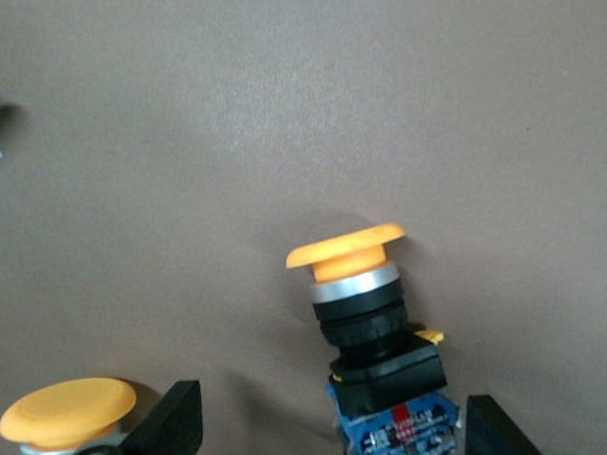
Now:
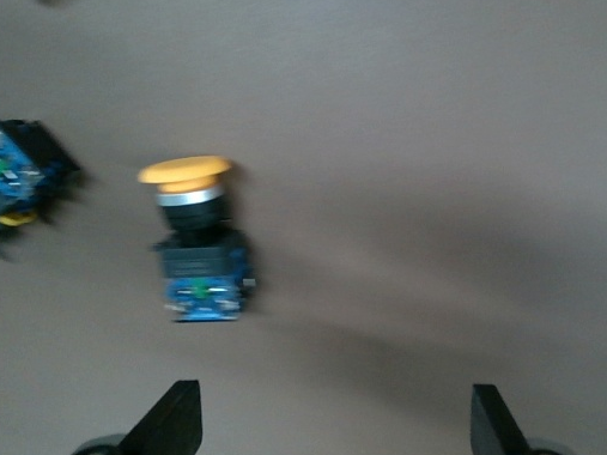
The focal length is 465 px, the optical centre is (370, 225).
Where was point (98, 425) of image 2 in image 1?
out of view
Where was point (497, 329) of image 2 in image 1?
out of view
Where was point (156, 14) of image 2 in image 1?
[84, 194]
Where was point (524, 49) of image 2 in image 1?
[551, 291]
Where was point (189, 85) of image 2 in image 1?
[110, 284]
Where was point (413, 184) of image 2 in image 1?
hidden
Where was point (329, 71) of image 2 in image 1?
[293, 289]
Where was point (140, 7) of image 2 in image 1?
[66, 184]
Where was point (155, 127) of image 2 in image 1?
[56, 331]
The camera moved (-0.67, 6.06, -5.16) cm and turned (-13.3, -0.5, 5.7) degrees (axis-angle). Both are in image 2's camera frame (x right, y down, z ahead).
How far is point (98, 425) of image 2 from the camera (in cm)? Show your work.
Same point in image 1: out of view, so can't triangulate
Depth: about 28.4 cm
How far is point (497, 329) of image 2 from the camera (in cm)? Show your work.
Same point in image 1: out of view, so can't triangulate
Depth: about 25.0 cm
